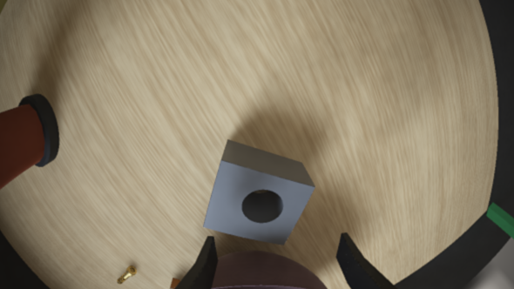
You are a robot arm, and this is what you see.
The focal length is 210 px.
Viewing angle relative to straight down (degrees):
19°
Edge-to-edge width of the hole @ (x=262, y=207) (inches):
1.2 inches
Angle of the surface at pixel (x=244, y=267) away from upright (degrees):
16°
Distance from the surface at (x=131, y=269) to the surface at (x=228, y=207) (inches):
9.0 inches
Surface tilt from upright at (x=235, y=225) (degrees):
90°
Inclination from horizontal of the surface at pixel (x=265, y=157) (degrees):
90°
